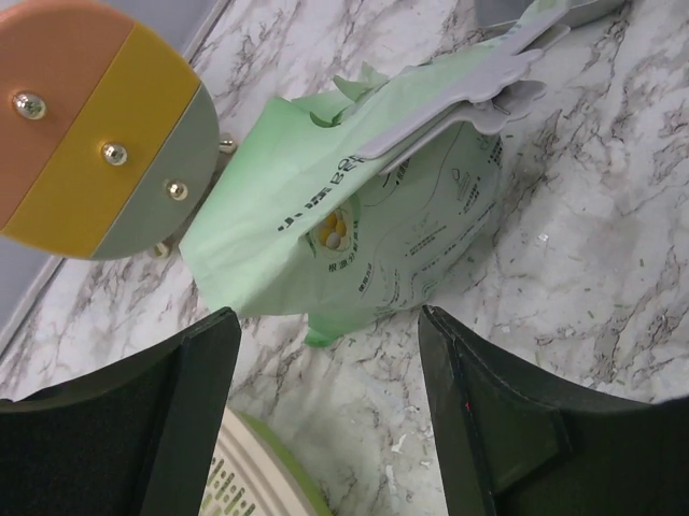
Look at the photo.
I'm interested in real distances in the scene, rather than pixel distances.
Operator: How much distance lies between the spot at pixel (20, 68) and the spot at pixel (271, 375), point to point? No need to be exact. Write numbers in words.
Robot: Three hundred twenty-eight millimetres.
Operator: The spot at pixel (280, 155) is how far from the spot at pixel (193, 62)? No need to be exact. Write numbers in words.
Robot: Four hundred seventy millimetres.
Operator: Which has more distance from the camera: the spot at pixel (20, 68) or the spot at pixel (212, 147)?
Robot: The spot at pixel (212, 147).
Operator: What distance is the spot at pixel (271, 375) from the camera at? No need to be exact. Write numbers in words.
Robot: Four hundred sixteen millimetres.
